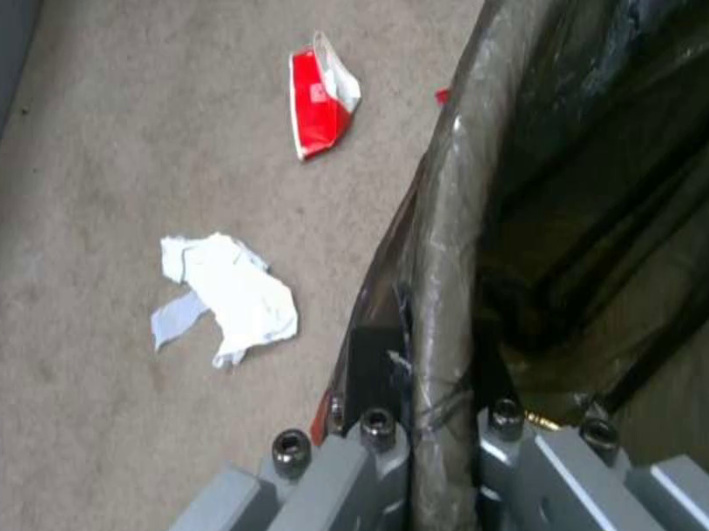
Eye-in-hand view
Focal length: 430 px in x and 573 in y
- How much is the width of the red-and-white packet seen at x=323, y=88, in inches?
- 4.1 in
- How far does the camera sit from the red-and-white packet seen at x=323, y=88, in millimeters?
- 623 mm
